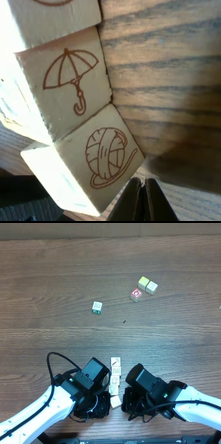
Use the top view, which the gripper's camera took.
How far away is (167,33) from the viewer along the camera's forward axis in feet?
0.21

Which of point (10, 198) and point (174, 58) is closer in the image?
point (174, 58)

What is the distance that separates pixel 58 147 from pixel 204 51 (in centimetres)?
5.1

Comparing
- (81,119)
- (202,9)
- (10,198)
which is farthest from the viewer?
(10,198)

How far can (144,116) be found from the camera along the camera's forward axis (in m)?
0.09

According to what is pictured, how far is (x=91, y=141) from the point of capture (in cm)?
8.2

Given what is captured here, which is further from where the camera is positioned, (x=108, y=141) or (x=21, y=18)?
(x=108, y=141)

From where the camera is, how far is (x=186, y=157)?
0.08 meters

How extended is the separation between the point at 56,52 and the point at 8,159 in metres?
0.18

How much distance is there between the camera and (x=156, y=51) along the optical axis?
0.07m

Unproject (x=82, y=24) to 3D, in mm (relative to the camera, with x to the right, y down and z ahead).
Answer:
(-8, -25, 68)

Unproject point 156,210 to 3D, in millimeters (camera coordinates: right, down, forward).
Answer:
(13, 28, 64)

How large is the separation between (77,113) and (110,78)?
19mm

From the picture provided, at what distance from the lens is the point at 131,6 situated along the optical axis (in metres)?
0.07

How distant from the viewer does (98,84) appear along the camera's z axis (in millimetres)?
83

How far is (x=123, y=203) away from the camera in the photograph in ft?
0.23

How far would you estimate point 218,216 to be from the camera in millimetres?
89

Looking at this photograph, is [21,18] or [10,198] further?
[10,198]

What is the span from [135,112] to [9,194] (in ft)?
0.23

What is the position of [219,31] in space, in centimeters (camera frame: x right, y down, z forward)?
(2.7, -1.9, 5.4)

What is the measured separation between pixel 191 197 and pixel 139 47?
6.4 cm

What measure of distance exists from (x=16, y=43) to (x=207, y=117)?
0.183ft

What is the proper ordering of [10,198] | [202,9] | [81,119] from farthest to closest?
[10,198] > [81,119] > [202,9]
